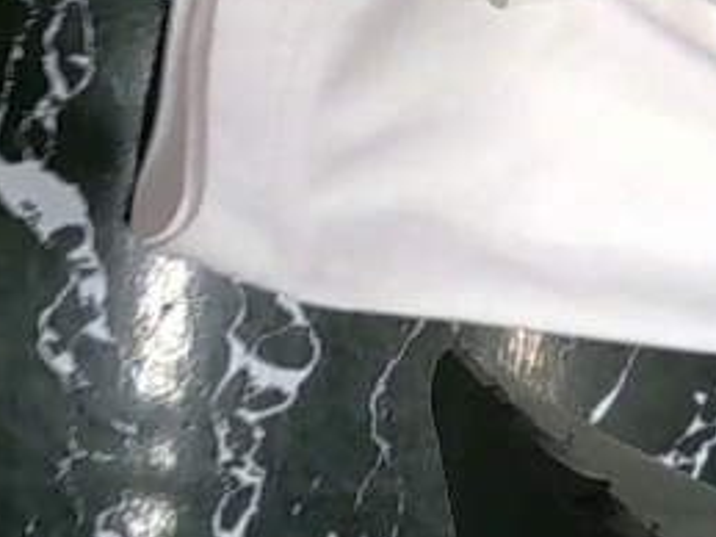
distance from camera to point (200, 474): 0.29m.
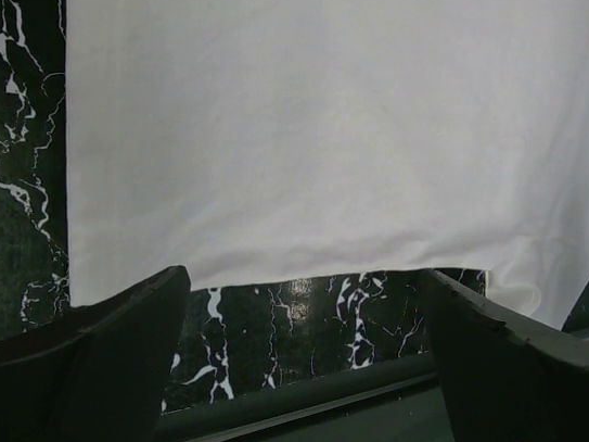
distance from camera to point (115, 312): 0.10m.
